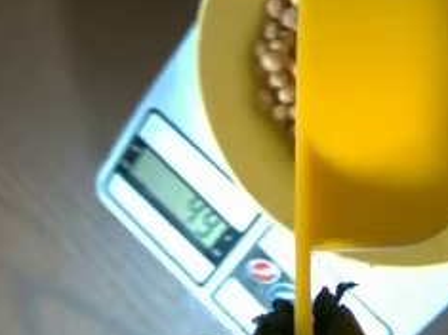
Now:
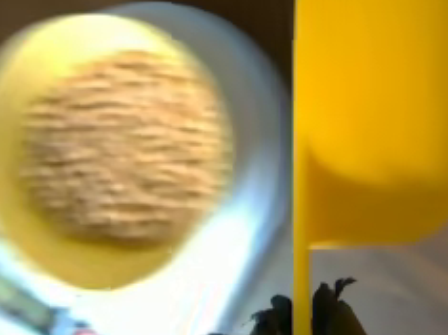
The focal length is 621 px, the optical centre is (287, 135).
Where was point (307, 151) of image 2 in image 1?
moved
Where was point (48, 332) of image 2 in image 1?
[218, 252]
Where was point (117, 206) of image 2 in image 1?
hidden
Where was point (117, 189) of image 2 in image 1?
hidden
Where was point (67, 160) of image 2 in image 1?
hidden
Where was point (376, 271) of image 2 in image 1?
out of view
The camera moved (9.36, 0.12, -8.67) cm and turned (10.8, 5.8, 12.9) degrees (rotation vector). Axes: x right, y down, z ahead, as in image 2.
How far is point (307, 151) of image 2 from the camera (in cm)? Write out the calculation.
Same point in image 1: it moved, so can't triangulate
Depth ≈ 8.8 cm
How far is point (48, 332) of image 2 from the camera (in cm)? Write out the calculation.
Same point in image 1: (218, 252)
Lens distortion: small
With the camera's turn undone = (218, 252) rotated by (-10.8, -5.8, -12.9) degrees = (192, 402)
Parallax in x = 192 − 48 = 144 px
Pixels from centre = 192 − 287 = -95 px
Depth = (focal length × move right − pixels from centre × move ahead) ÷ parallax = (621 × 9.36 − (-95) × (-8.67)) ÷ 144 = (5812.56 − 823.65) ÷ 144 = 4988.91 ÷ 144 = 34.6 cm
